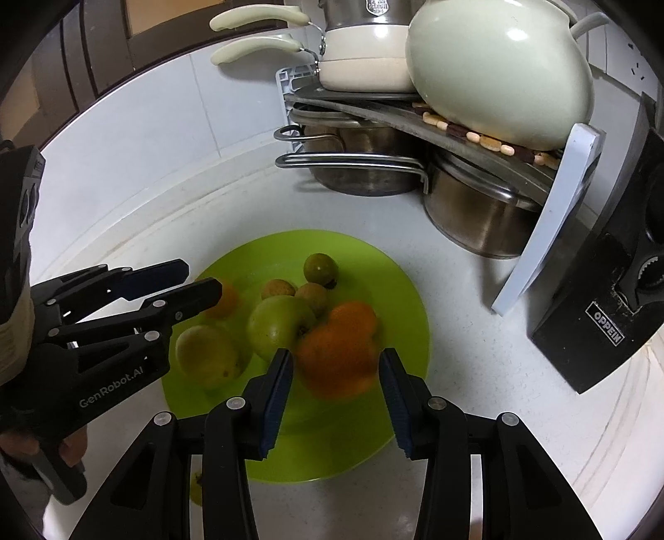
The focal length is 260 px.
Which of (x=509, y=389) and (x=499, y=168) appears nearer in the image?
(x=499, y=168)

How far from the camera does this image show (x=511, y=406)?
144 millimetres

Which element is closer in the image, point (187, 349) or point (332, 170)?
point (187, 349)

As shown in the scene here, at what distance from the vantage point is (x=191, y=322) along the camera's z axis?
201 millimetres

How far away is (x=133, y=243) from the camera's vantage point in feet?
1.058

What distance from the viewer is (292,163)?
249mm

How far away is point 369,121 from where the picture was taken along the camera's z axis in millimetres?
220

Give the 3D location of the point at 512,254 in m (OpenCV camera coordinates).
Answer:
(0.186, -0.033, 0.223)

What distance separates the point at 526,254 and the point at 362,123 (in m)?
0.198

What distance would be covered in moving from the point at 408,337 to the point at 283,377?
107mm

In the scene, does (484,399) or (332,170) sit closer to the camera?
(484,399)

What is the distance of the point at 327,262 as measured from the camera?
20.9cm

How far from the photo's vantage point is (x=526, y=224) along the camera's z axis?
0.615 ft

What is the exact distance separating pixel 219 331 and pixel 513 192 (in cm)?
24.8

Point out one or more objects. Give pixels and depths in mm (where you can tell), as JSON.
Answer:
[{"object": "lime green plate", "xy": [399, 286], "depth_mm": 199}, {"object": "green apple", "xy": [276, 327], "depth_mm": 155}, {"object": "small green fruit", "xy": [320, 269], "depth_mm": 207}, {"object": "black knife block", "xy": [613, 291]}, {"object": "yellow-green pear", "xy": [205, 357], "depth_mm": 147}, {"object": "blurred orange", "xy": [335, 366]}]

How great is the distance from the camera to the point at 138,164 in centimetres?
27.8

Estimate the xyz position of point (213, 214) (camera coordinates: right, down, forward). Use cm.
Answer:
(-17.8, -10.2, 33.0)

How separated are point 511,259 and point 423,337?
157mm
